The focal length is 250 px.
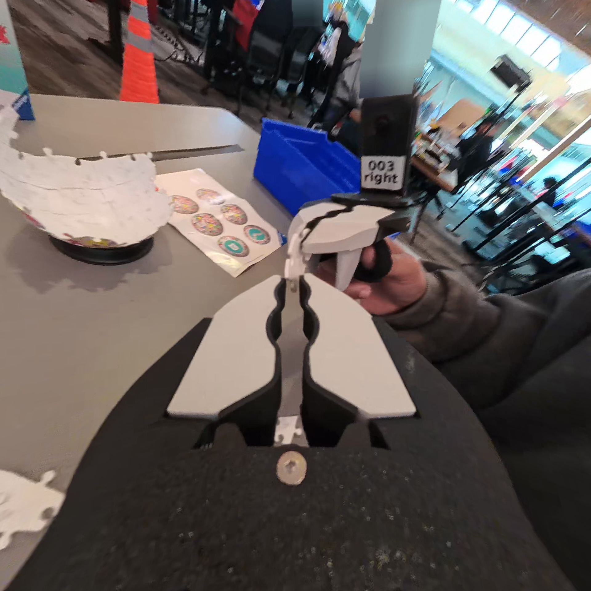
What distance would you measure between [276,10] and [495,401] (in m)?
3.116

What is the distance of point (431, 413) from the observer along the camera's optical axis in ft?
0.206

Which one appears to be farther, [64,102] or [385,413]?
[64,102]

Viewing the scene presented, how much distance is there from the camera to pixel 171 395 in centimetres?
6.7

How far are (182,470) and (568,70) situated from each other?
300.28 inches

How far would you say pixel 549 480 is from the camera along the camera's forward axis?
21.3cm

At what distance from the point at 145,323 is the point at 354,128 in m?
2.127

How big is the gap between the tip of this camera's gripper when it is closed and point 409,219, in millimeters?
105

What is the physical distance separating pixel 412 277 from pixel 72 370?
29.7 cm

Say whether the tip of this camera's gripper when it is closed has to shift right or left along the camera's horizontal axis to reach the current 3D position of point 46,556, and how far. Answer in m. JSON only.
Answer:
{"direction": "left", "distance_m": 0.040}

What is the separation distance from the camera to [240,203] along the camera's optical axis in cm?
42.8

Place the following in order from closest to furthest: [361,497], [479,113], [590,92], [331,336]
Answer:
1. [361,497]
2. [331,336]
3. [479,113]
4. [590,92]

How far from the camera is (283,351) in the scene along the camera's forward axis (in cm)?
28.7

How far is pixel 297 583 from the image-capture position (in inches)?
1.44

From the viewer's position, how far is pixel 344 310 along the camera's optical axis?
0.323ft

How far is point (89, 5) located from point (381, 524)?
15.190 feet

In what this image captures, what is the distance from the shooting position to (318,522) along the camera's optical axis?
4.2 centimetres

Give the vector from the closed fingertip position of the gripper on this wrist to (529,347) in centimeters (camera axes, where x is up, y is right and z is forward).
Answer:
(-6.9, 26.9, 14.0)

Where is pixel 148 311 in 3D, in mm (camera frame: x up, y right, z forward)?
(-15, -146, 246)

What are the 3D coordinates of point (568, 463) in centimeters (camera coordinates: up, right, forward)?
(-14.1, 23.0, 20.9)

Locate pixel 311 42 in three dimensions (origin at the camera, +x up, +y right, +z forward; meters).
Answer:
(2.942, 0.188, 2.878)

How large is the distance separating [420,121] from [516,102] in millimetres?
3263

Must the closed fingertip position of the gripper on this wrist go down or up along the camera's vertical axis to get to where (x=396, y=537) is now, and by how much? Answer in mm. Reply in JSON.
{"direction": "down", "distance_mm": 49}

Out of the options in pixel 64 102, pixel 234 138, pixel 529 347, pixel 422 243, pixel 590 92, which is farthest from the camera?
pixel 590 92

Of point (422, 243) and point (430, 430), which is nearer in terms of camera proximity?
point (430, 430)

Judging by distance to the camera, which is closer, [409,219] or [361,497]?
[361,497]

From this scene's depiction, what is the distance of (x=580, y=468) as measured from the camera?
20.1cm
